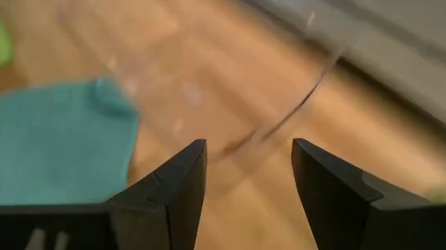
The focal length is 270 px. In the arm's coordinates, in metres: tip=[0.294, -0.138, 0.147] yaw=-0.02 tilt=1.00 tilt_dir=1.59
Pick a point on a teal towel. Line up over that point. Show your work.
Teal towel: at (44, 144)
Where the gripper would land: (248, 230)
Error right in the picture ~ -0.216 m
Error up in the picture ~ 0.085 m
Picture right, in the arm's axes = (cos(yaw), sin(yaw)) = (cos(-0.02), sin(-0.02)) = (1.000, -0.020)
Picture up, in the arm's axes = (-sin(yaw), cos(yaw)) = (0.020, 1.000)
Move = error right * picture right + error up * picture up = -0.216 * (1.000, -0.020) + 0.085 * (0.020, 1.000) = (-0.214, 0.089) m
Goal = tip + move = (0.294, -0.138) + (-0.214, 0.089) = (0.080, -0.049) m
Distance to move = sqrt((-0.214)**2 + 0.089**2) = 0.232 m
Already lined up (within 0.02 m)? 0.232 >= 0.02, so no
